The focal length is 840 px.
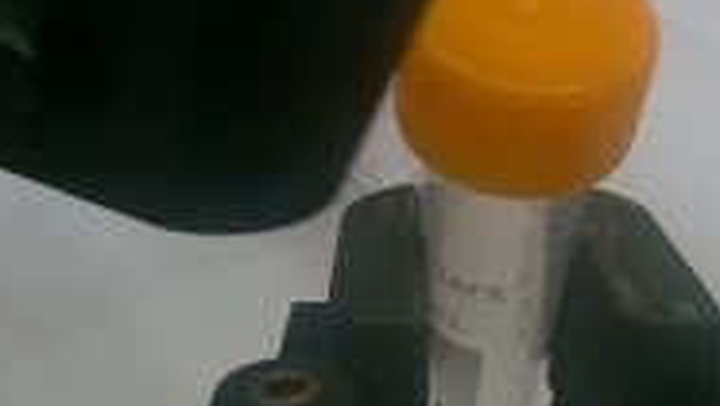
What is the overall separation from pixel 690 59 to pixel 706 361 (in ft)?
0.707

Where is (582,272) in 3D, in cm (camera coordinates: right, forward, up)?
(2.3, 8.3, -0.7)

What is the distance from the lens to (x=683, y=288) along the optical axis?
76 mm

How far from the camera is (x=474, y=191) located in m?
0.064

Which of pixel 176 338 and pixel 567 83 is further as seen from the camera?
pixel 176 338

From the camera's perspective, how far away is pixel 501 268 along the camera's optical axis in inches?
2.89

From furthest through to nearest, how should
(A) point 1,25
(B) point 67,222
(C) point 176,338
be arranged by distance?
(B) point 67,222 > (C) point 176,338 > (A) point 1,25

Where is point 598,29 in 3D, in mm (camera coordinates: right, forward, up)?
(17, 59, 12)

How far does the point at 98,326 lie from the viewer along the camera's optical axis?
21.1cm

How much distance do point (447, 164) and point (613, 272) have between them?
0.084 ft

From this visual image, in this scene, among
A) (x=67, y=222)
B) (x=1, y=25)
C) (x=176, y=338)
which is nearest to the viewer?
(x=1, y=25)

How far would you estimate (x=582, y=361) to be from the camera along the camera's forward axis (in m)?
0.083

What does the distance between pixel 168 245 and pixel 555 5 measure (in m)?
0.181

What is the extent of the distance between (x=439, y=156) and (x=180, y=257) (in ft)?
0.560

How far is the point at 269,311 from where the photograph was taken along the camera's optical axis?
0.210m

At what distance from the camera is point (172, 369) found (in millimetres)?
201

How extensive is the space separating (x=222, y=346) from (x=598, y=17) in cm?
16.1

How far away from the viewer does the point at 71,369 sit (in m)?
0.203

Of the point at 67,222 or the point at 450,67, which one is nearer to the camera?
the point at 450,67

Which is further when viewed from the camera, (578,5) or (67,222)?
(67,222)

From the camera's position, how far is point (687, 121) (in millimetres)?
247

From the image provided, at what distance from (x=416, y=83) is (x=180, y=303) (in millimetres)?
164

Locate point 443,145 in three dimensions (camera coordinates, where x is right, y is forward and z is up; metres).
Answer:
(0.006, 0.061, 0.004)
